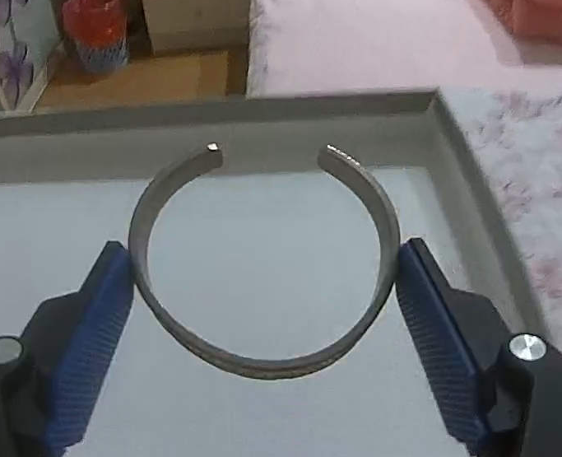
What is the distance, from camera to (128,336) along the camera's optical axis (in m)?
0.207

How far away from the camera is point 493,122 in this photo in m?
0.294

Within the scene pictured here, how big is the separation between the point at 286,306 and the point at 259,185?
0.256ft

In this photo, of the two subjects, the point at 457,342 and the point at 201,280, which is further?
the point at 201,280

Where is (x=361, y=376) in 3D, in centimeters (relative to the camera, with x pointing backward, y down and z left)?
(-18.9, 5.8, -3.1)

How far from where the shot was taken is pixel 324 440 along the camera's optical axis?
0.172 metres

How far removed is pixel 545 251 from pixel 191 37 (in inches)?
74.49

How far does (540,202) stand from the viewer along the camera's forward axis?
0.244 metres

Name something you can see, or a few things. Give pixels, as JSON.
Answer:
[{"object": "open silver cuff bracelet", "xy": [268, 363]}]

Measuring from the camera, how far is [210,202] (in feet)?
0.853

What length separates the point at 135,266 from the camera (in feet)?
0.402

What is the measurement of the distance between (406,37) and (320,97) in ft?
2.808

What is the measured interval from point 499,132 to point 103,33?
5.938ft

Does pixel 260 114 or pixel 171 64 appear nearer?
pixel 260 114

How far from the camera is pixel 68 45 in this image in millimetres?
1984

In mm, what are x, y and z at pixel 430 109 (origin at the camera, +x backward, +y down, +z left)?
(-265, -63, -83)

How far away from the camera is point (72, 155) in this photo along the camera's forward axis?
10.98 inches

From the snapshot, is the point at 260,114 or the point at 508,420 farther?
the point at 260,114
